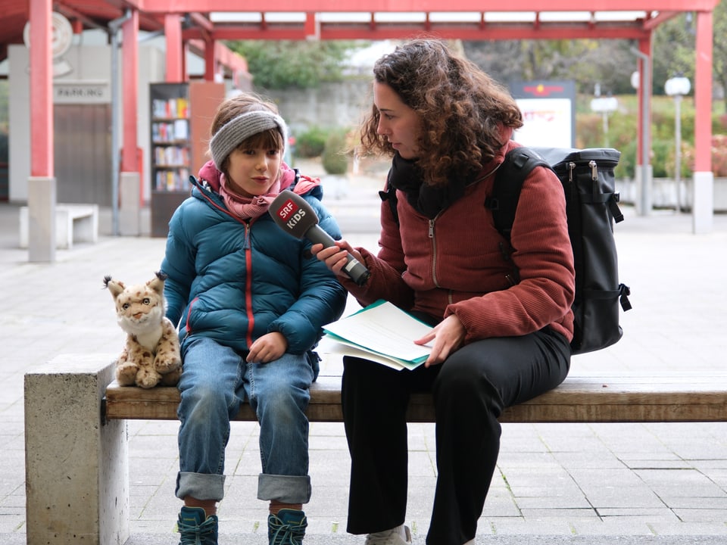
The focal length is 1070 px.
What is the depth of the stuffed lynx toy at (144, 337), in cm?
316.6
